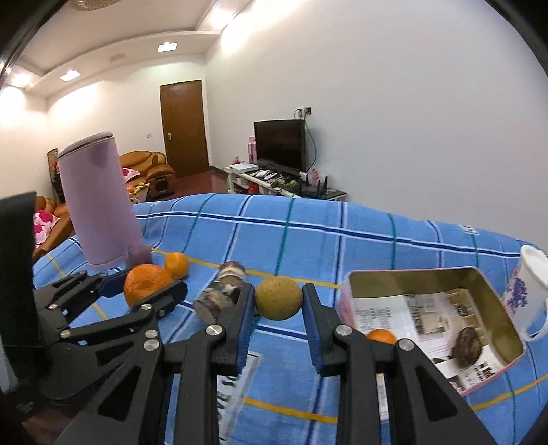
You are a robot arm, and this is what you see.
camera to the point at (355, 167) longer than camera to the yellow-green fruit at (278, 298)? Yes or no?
yes

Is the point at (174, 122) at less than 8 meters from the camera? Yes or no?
yes

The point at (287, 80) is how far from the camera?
around 1586 millimeters

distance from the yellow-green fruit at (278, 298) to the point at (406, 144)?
around 1300 millimeters

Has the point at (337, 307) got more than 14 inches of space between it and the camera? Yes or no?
no

